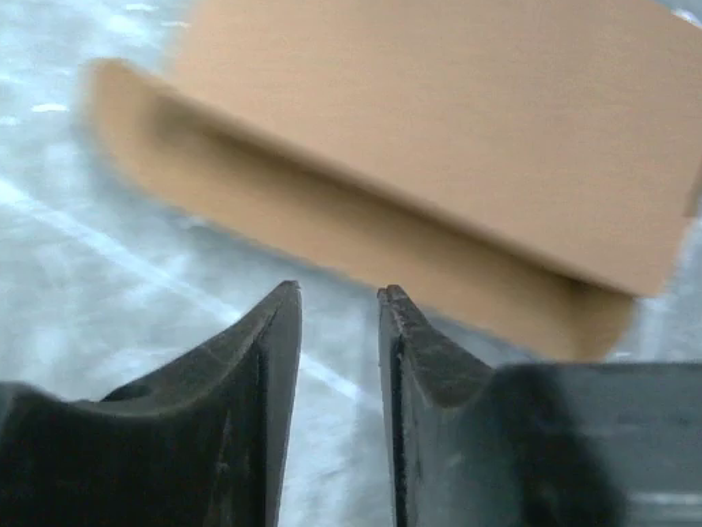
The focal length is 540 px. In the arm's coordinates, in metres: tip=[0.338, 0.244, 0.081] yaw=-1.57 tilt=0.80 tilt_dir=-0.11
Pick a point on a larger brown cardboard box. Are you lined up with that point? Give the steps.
Larger brown cardboard box: at (414, 100)
Going straight down, the gripper lands at: (334, 261)
Error right in the picture ≈ 0.022 m
Error up in the picture ≈ 0.055 m
Picture right, in the arm's axes = (cos(yaw), sin(yaw)) = (cos(-1.57), sin(-1.57)) = (0.001, -1.000)
Picture up, in the arm's axes = (-sin(yaw), cos(yaw)) = (1.000, 0.001)
Move = error right × picture right + error up × picture up = 0.022 × (0.001, -1.000) + 0.055 × (1.000, 0.001) = (0.055, -0.022) m
Target = tip + move = (0.338, 0.244) + (0.055, -0.022) = (0.393, 0.222) m
Distance to move = √(0.055² + (-0.022)²) = 0.059 m
Lined up (within 0.02 m)? 0.059 ≥ 0.02, so no
